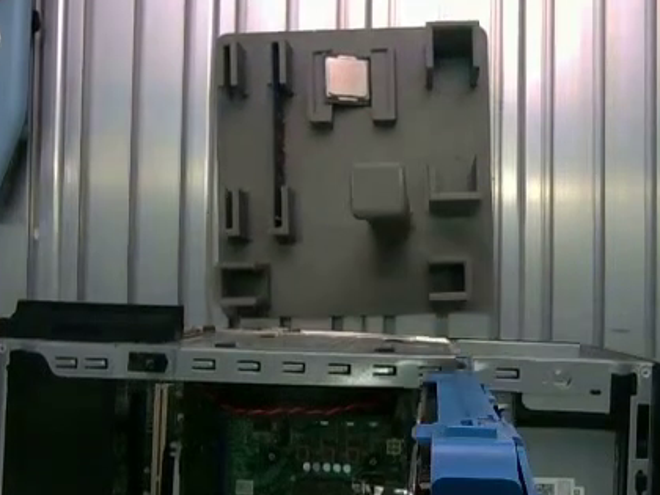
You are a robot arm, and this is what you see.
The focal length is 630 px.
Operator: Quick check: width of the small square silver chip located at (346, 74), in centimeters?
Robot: 3.1 centimeters
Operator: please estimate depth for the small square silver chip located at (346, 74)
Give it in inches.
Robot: 18.3 inches
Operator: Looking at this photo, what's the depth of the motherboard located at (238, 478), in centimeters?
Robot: 45.7 centimeters
